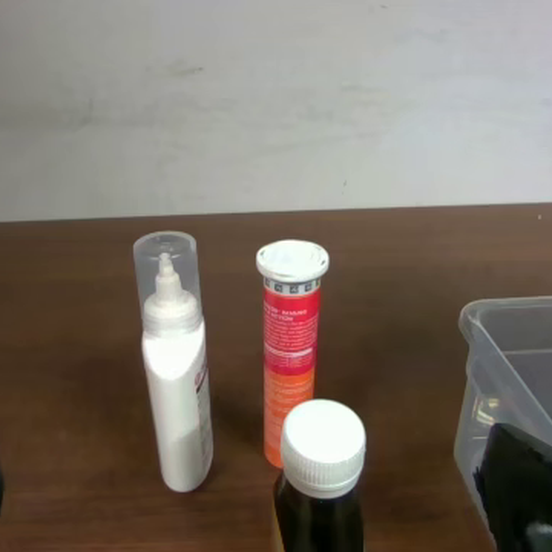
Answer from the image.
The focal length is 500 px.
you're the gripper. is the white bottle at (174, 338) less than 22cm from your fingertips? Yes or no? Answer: Yes.
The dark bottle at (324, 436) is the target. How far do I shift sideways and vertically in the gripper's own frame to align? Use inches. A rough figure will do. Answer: Right by 1in, then down by 2in.
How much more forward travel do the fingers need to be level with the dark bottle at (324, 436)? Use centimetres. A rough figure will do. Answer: 6cm.
